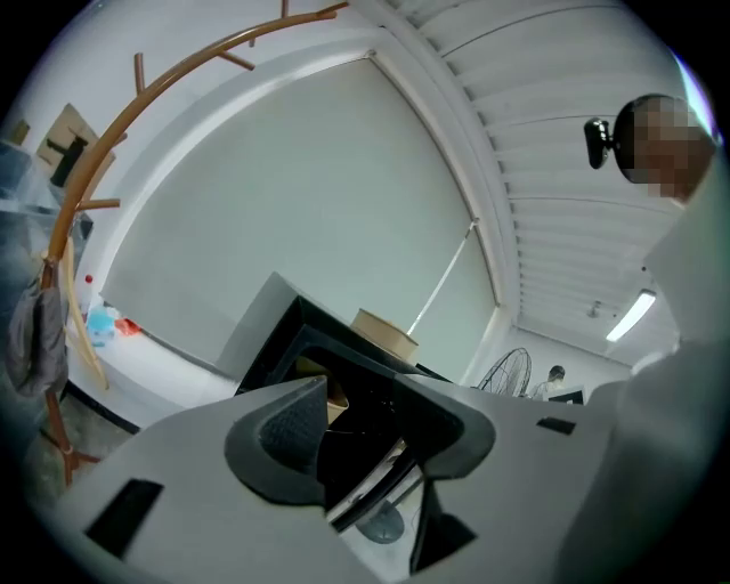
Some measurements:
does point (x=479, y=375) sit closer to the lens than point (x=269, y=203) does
Nope.

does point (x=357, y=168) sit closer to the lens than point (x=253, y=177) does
Nope.

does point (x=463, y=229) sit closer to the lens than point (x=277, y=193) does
Nope.

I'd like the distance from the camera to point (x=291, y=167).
64.9 centimetres.

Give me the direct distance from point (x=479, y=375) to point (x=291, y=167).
309.9 centimetres.

